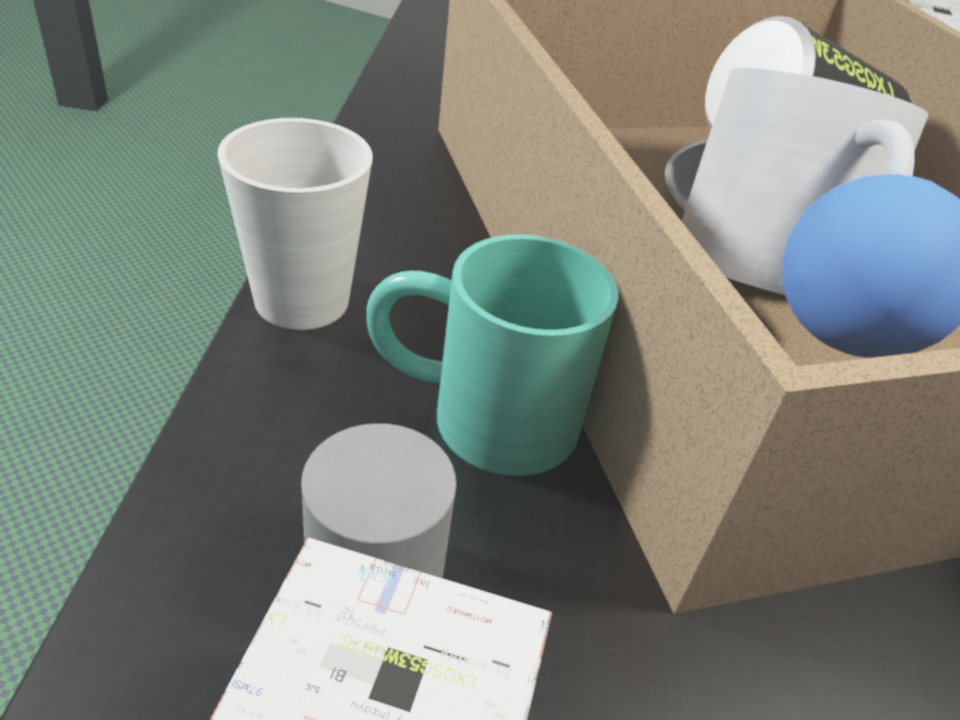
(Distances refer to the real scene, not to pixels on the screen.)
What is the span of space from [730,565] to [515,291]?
0.149 m

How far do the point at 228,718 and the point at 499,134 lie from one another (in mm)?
348

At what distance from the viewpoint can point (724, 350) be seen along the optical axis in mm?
265

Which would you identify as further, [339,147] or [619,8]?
[619,8]

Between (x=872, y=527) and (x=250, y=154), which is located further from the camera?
(x=250, y=154)

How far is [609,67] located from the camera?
588 millimetres

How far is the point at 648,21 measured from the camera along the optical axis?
57.2cm

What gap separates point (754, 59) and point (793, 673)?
33.4cm

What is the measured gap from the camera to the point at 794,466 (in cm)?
26.6

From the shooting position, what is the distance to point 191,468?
341 millimetres

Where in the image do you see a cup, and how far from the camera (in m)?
[297, 223], 0.363 m

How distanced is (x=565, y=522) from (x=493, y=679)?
0.438ft

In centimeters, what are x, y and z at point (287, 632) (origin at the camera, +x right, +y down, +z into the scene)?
(-5.1, 7.2, 21.7)

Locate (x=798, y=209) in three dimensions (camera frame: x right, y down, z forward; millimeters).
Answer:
(139, -66, 356)

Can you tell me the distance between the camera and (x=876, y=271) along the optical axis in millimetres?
269

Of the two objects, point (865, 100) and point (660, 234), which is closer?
point (660, 234)

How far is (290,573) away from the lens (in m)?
0.231

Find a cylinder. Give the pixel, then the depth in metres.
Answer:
[381,496], 0.268 metres

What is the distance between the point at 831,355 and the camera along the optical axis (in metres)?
0.444
